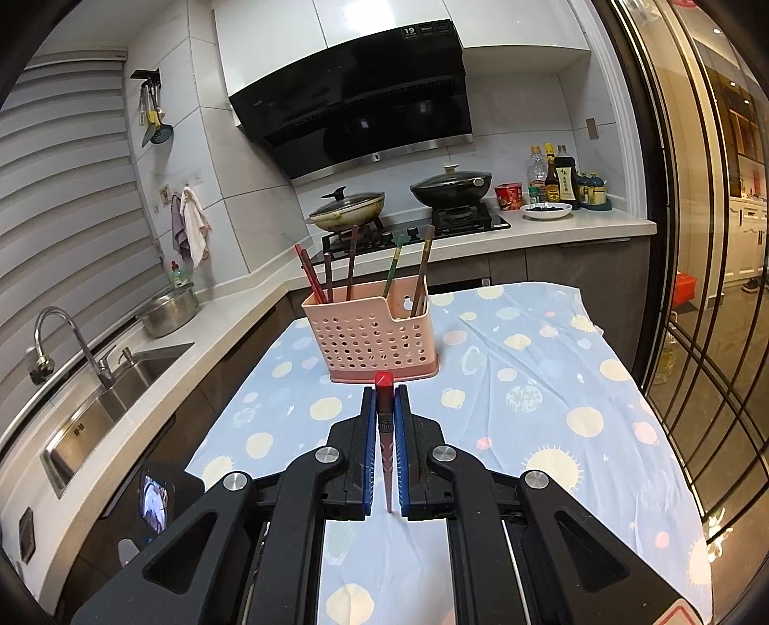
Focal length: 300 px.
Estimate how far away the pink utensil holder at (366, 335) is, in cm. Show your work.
Actual size ≈ 18.1 cm
Opposite edges: (317, 342), (431, 324)
Size in the image = √((431 - 317)² + (342 - 324)²) = 115 px
Depth = focal length · actual size / size in the image = 300 · 18.1 / 115 = 47.2 cm
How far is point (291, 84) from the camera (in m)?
0.802
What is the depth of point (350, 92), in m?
0.842
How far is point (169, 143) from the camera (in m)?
0.772
